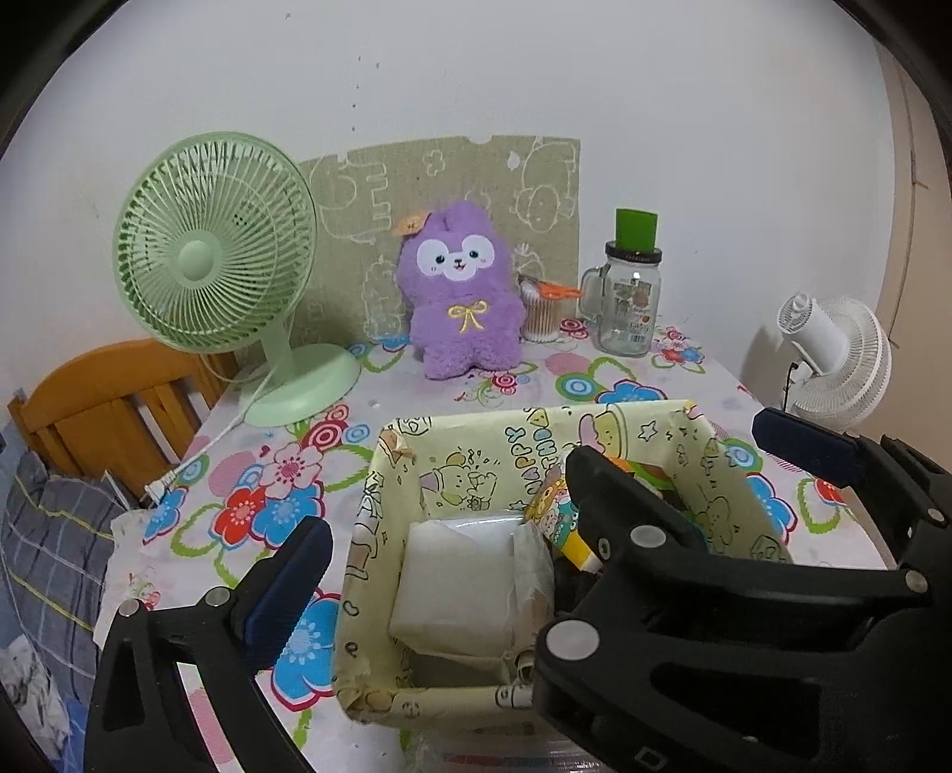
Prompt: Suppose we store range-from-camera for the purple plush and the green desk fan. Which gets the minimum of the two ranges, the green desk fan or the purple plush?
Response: the green desk fan

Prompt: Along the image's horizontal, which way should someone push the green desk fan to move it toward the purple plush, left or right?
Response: right

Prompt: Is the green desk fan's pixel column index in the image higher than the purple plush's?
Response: no

